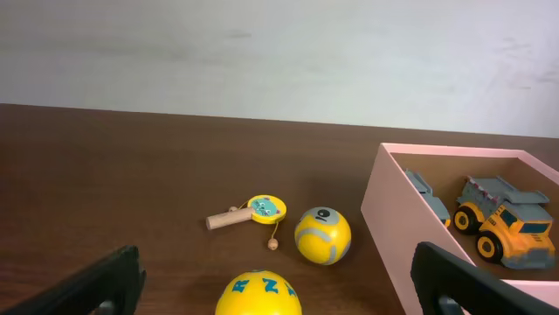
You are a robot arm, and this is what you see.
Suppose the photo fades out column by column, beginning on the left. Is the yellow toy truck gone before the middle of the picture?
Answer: no
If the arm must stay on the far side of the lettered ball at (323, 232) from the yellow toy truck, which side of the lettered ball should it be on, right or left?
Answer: left
